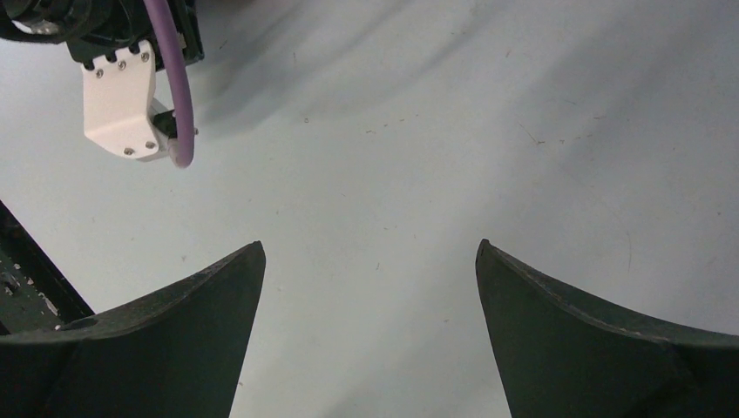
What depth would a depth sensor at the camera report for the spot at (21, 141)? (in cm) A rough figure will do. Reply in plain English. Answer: Somewhere near 33 cm.
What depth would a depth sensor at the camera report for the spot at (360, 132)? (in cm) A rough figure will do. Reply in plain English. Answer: Somewhere near 34 cm.
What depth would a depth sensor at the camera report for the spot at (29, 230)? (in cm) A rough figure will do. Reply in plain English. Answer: Somewhere near 32 cm.
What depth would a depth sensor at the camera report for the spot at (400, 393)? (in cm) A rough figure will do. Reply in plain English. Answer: Somewhere near 32 cm.
